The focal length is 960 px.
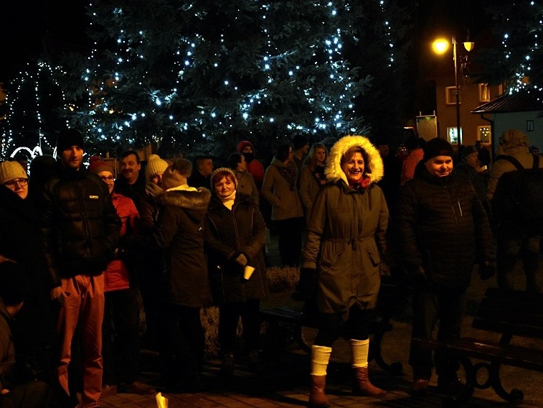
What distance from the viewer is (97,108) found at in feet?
77.6

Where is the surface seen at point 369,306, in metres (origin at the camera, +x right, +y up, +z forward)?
(0.83, -0.87, 8.14)

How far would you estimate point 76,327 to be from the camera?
8.17m

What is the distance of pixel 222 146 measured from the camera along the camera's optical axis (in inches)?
910

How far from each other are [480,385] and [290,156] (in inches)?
296

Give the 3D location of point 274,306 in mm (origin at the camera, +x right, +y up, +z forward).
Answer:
(38, -1347, 12602)

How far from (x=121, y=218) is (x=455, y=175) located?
3188 mm

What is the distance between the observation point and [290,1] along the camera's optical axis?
22.2 meters

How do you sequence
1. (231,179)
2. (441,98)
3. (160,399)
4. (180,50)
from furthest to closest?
(441,98) > (180,50) > (231,179) > (160,399)

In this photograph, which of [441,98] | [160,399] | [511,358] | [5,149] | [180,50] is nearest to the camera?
[160,399]

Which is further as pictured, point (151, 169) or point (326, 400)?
point (151, 169)

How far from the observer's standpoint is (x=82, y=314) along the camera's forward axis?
26.8 feet

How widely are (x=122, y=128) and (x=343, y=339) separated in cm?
1411

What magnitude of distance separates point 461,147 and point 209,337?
17299mm

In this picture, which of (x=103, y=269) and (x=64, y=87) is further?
(x=64, y=87)

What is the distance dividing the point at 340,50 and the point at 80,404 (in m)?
23.0

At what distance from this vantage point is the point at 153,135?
935 inches

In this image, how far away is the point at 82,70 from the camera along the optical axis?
78.1 feet

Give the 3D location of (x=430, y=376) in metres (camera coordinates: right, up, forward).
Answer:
(1.35, -1.47, 8.13)

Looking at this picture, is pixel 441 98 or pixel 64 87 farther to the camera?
pixel 441 98

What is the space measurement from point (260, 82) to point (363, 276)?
50.7 feet

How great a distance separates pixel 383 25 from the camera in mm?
34975

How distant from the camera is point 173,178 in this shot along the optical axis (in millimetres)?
8826
